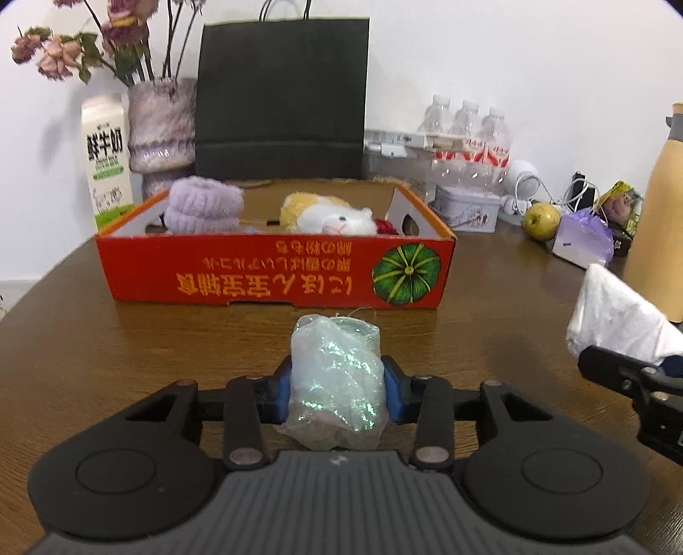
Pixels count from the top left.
the point at (542,204) z-depth (cm) ... 46.3
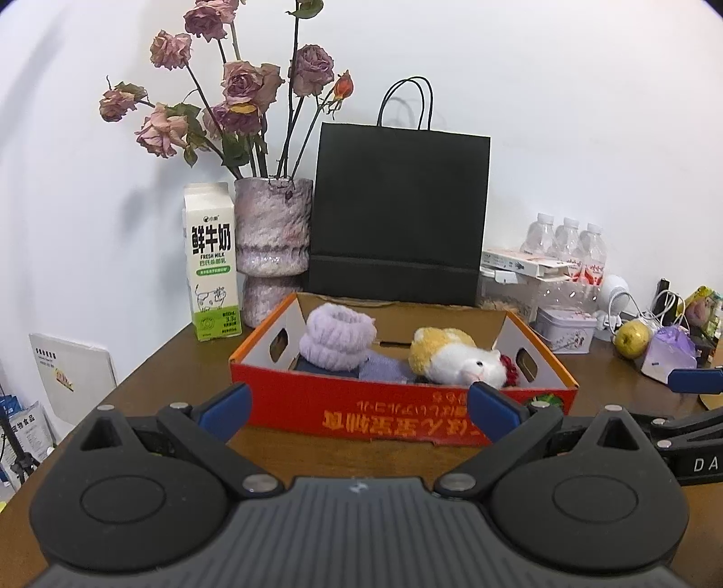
the point at (227,282) z-depth (cm) ... 47.1
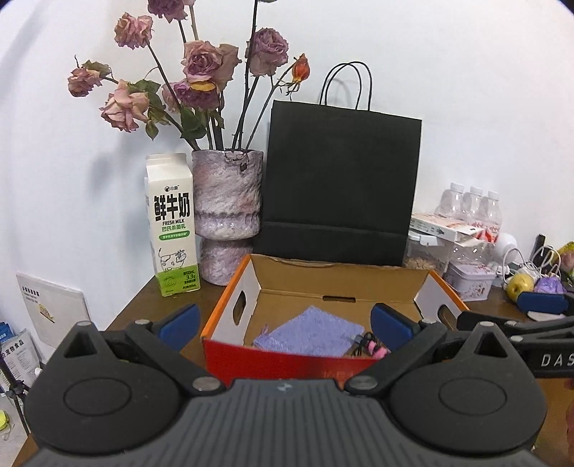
the point at (272,122) z-depth (cm) ... 39.5
